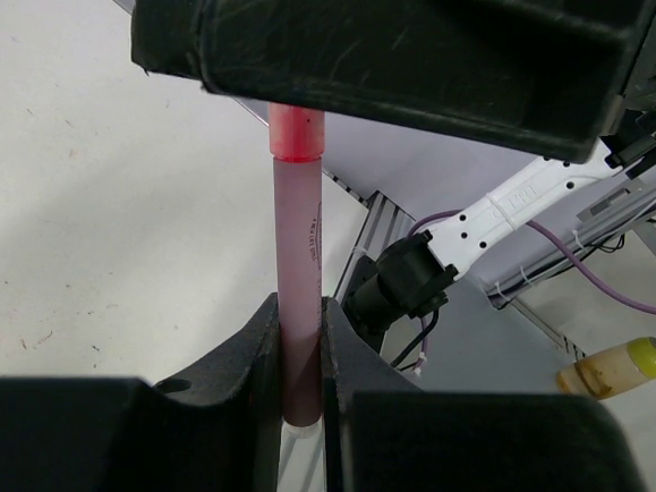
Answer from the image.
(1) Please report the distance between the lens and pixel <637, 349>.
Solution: about 72.6 cm
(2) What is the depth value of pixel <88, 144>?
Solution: about 49.3 cm
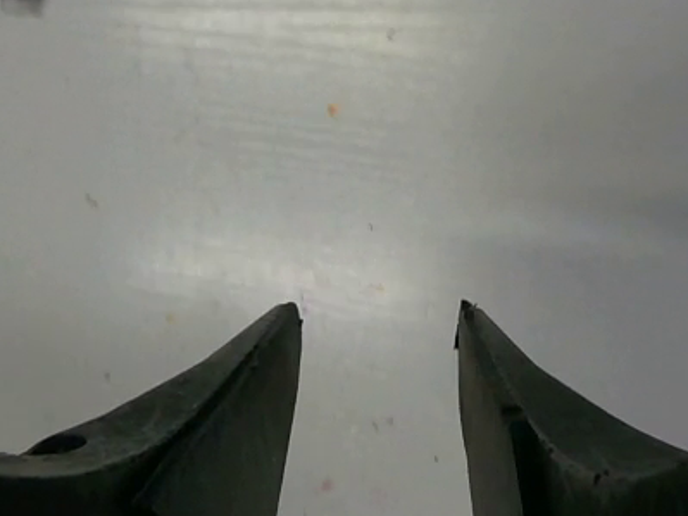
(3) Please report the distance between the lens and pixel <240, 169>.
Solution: about 25.0 cm
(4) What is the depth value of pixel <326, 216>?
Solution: about 24.5 cm
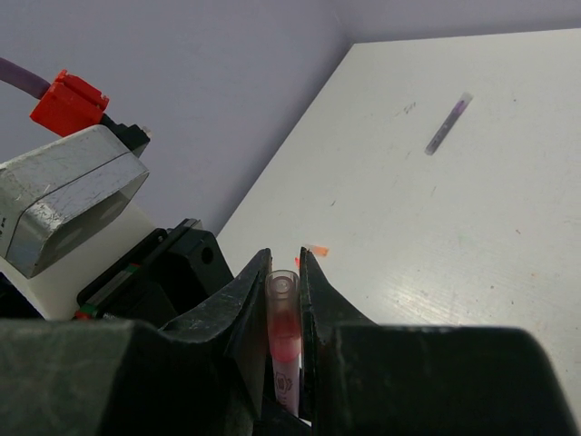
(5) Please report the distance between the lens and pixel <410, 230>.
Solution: about 50.2 cm
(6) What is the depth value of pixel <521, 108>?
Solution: about 50.2 cm
